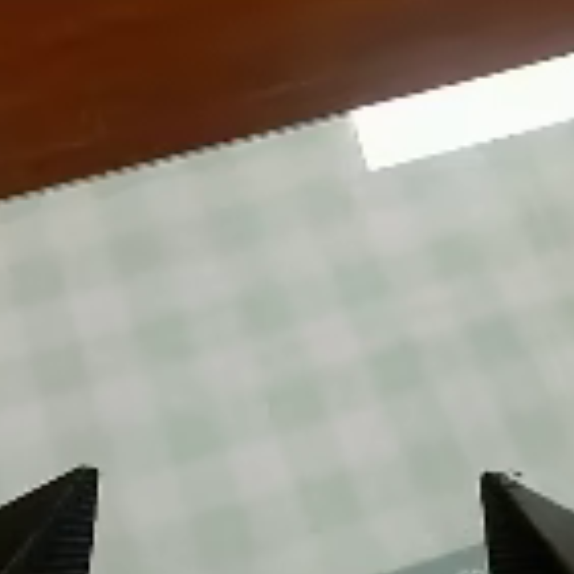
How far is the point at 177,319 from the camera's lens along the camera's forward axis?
0.722 metres

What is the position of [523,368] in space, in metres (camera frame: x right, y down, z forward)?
(0.172, 0.059, 0.710)

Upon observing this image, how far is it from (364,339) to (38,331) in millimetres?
238

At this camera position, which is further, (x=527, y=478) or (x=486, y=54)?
(x=486, y=54)

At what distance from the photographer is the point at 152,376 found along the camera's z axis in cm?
70.0

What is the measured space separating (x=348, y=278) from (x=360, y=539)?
199 millimetres

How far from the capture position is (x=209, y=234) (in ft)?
2.486

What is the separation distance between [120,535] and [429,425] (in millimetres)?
227

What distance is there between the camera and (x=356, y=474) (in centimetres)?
66.9

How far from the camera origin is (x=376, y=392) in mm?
698

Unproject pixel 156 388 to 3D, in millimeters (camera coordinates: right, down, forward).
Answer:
(-93, 73, 696)

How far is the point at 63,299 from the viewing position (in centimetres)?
72.9

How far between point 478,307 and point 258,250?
172 millimetres

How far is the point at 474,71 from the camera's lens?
2.771 feet

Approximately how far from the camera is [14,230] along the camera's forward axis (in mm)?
757

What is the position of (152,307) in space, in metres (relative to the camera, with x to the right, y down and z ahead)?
(-0.099, 0.015, 0.727)

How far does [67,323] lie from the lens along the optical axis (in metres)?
0.719

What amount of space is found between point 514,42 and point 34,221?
0.428m

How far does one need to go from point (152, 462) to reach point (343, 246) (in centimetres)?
22.1
